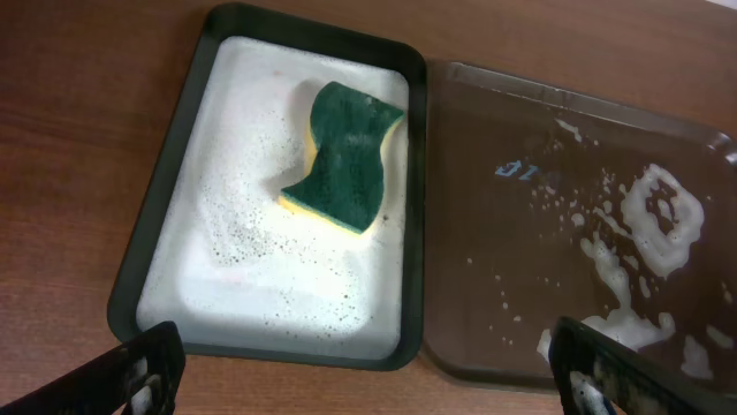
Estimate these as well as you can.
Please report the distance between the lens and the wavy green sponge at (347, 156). 29.0cm
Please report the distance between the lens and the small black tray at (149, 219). 25.3cm
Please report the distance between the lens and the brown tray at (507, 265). 32.2cm
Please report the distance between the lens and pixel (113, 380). 7.1cm
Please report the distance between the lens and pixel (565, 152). 38.9cm
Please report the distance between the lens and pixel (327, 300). 26.8cm
